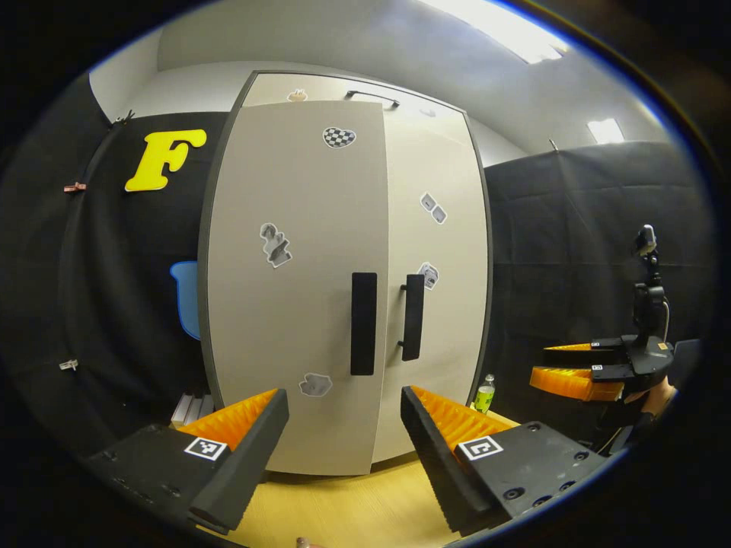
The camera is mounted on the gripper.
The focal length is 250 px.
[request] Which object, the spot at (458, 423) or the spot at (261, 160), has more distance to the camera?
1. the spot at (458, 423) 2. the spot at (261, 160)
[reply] 2.
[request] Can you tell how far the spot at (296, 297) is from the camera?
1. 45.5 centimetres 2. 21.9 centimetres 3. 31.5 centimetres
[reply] 3.
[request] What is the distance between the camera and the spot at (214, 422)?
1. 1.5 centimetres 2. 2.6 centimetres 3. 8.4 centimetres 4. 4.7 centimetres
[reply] 3.
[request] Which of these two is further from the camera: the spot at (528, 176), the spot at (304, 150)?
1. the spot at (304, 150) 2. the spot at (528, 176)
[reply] 2.
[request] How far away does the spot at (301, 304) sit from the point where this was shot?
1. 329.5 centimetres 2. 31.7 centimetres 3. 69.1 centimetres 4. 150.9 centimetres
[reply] 2.
